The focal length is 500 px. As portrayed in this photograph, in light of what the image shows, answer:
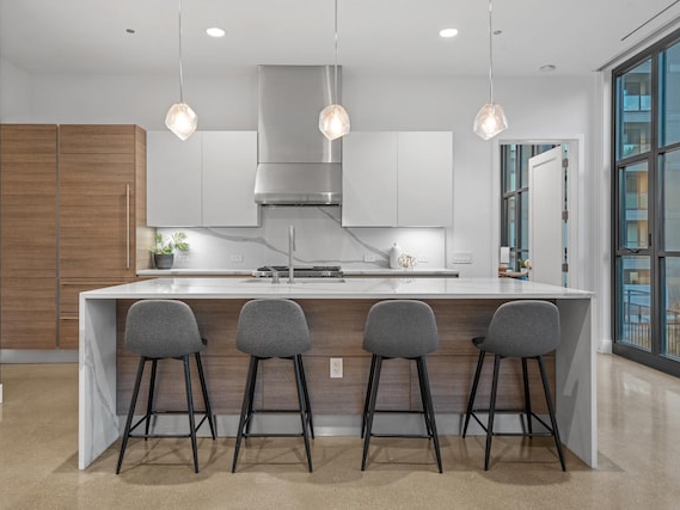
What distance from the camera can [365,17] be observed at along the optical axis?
13.5 ft

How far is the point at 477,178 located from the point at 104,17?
3909 mm

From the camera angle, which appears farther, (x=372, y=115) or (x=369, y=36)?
(x=372, y=115)

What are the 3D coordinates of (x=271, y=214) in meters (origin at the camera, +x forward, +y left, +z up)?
(5.43, 0.74, 0.44)

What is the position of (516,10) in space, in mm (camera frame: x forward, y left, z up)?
(3999, -1410, 1954)

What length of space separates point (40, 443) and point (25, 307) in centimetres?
231

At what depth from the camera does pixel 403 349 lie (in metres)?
2.54

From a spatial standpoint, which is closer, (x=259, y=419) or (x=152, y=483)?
(x=152, y=483)

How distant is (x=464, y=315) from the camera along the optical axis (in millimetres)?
3010

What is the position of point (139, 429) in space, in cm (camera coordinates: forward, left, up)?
(305, 123, -107)

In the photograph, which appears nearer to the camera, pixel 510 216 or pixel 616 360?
pixel 616 360

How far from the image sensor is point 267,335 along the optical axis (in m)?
2.53

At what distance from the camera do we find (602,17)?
4.15m

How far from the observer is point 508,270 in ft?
24.3

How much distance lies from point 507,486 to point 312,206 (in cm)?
359

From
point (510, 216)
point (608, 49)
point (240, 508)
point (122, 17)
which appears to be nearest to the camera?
point (240, 508)

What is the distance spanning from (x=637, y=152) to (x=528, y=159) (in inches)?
75.7

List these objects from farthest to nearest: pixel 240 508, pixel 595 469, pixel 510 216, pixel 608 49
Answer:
pixel 510 216 > pixel 608 49 > pixel 595 469 > pixel 240 508

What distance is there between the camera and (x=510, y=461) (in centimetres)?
270

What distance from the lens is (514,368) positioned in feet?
9.91

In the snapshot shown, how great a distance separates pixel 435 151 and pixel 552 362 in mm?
2721

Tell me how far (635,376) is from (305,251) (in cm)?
333

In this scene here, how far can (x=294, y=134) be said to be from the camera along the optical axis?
5095mm
